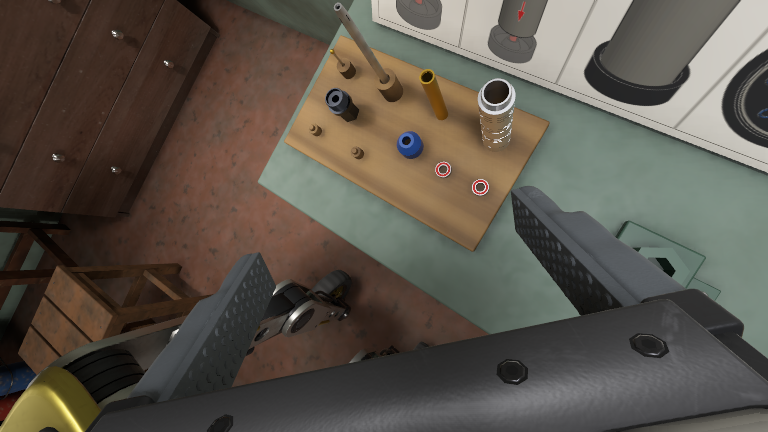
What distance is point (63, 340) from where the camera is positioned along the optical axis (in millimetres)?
1079

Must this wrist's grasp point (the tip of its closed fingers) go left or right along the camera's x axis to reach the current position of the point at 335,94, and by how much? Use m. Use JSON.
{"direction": "left", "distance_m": 0.050}

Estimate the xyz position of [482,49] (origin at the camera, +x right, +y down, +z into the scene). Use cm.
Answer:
(9.6, -16.2, 33.5)

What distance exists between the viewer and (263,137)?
1.469 meters

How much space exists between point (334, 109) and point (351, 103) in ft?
0.063

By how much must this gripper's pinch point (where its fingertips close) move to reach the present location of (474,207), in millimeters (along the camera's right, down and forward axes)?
(86, -19, 178)

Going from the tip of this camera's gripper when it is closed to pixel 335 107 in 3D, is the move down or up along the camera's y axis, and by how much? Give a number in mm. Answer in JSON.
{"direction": "up", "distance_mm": 119}

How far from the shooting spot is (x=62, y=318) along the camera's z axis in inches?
42.93

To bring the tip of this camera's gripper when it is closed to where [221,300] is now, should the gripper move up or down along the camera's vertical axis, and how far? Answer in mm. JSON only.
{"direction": "down", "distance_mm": 19}

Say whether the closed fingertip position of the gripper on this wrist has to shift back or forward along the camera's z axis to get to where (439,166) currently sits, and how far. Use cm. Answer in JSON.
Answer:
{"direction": "forward", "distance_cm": 18.7}

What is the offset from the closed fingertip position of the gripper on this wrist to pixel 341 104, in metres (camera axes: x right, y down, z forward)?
(-0.043, -0.121, 0.189)

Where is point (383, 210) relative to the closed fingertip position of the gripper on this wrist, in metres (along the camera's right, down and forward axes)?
(-0.002, -0.017, 0.216)

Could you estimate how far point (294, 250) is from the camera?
136.9cm

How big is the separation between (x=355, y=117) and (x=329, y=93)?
0.132 feet

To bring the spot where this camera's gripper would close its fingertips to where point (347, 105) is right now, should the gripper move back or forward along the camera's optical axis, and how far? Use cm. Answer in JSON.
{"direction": "forward", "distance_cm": 19.7}

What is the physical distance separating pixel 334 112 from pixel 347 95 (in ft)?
0.071

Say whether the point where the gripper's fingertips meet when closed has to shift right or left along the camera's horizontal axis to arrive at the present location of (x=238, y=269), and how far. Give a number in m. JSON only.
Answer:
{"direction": "left", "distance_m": 0.061}

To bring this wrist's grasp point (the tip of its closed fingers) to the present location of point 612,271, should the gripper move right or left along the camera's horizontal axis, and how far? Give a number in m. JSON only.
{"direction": "right", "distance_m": 0.055}

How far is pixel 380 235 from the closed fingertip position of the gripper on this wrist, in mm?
215

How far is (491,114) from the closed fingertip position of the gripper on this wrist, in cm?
14.1
